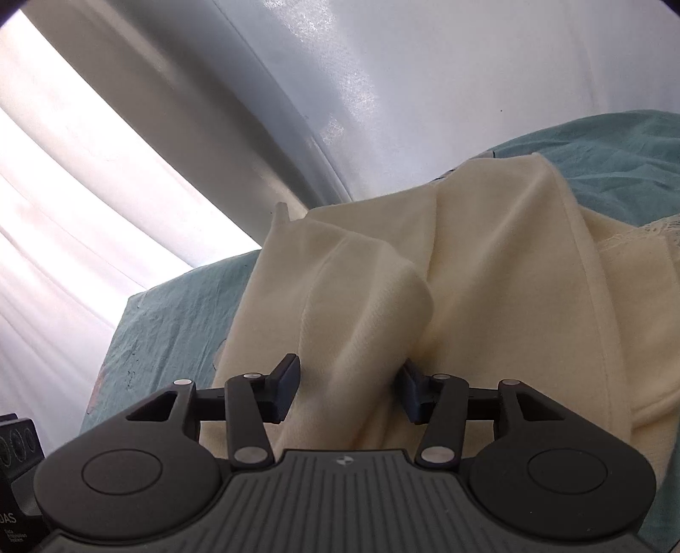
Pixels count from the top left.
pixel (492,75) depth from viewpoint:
23.4 centimeters
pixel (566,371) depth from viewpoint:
10.9 centimeters
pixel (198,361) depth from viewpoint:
31.3 centimeters
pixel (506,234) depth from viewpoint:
15.5 centimeters
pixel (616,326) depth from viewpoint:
9.9 centimeters
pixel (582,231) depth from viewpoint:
13.6 centimeters
